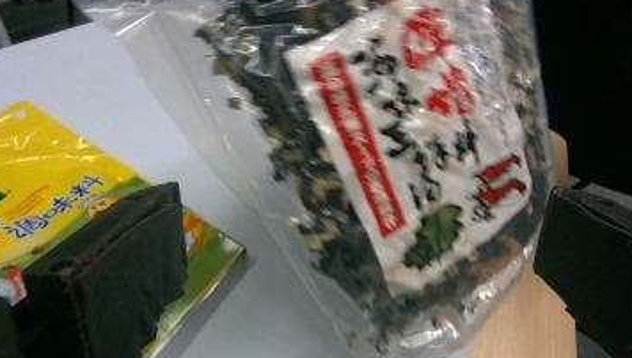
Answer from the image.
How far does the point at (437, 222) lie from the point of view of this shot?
0.170 metres

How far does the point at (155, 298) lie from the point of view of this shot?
0.077 metres

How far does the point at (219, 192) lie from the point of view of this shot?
0.288 metres

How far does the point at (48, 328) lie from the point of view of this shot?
0.058 metres

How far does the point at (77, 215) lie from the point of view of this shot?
0.230 metres

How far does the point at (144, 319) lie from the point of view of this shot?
0.074 metres

